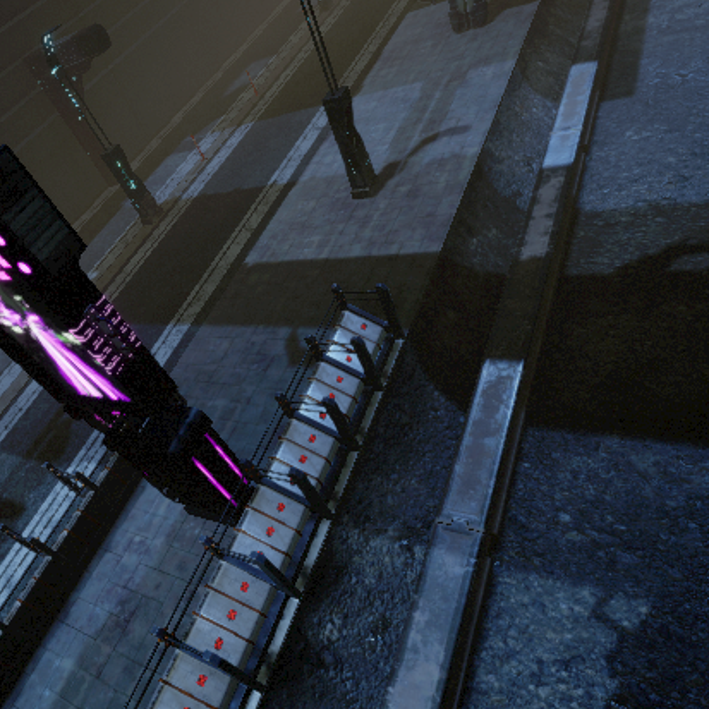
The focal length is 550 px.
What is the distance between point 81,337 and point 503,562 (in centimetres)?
639

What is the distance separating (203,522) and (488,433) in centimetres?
471

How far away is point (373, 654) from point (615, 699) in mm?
2828

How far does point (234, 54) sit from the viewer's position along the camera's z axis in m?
27.3

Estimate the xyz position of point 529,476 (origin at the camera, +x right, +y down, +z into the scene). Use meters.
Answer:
(2.61, 1.89, 8.81)

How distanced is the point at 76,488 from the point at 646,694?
8878 millimetres

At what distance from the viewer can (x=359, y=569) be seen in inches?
314

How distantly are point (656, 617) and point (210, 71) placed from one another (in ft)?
90.1

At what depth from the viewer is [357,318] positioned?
9.92m

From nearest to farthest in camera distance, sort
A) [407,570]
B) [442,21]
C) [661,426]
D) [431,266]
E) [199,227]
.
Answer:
[407,570] < [661,426] < [431,266] < [199,227] < [442,21]

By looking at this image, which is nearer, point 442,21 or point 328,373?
point 328,373

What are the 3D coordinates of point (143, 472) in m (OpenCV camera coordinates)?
(-3.08, 1.73, 7.54)

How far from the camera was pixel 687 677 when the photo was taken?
6.63 meters

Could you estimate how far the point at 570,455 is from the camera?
886 centimetres

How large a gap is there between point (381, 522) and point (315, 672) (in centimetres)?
231

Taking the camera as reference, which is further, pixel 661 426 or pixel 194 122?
pixel 194 122

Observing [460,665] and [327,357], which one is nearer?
[460,665]

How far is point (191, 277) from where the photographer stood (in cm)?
1405

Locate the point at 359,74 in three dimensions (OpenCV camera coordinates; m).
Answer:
(0.02, -9.53, 19.49)

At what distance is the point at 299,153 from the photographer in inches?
665

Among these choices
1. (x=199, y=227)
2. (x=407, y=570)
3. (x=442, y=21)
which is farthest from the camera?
(x=442, y=21)

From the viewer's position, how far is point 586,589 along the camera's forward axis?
7.51 m

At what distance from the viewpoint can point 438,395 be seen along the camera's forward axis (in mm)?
9978
